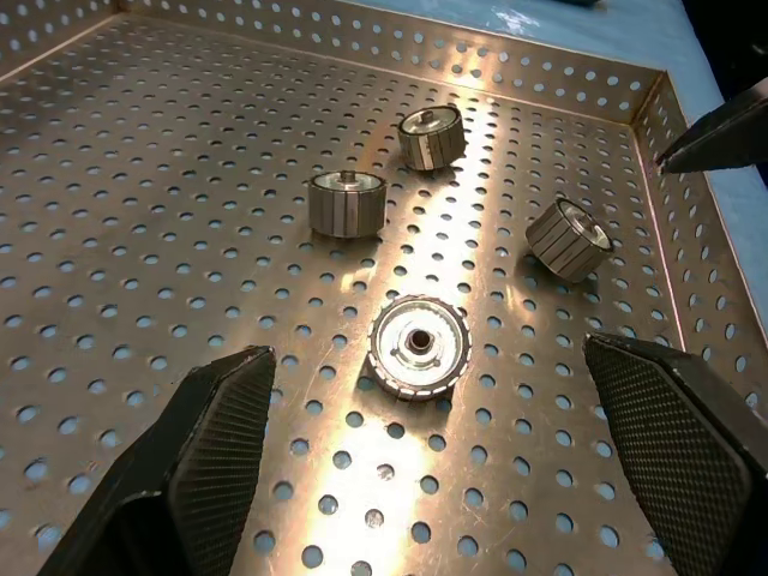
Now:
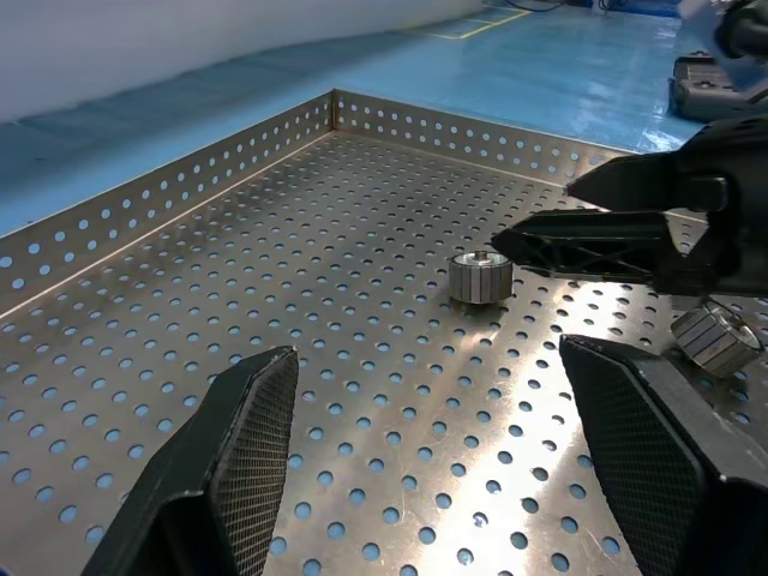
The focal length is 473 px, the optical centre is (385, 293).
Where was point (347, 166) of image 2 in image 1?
[142, 61]
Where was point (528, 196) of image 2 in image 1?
[372, 89]
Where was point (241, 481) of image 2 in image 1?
on the gripper
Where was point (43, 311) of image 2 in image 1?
out of view
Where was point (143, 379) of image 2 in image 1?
out of view
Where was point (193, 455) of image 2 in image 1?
on the gripper
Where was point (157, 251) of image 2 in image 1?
out of view
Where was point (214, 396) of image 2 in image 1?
on the gripper
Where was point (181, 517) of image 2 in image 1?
on the gripper
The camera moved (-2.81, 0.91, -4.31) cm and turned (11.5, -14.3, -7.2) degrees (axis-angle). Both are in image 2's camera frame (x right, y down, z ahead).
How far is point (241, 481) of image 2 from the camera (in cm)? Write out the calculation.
In image 1: it moves with the camera, so can't triangulate
Depth by eye ≈ 7.0 cm
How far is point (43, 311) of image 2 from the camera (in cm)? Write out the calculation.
In image 1: out of view, so can't triangulate
Depth by eye ≈ 26.0 cm
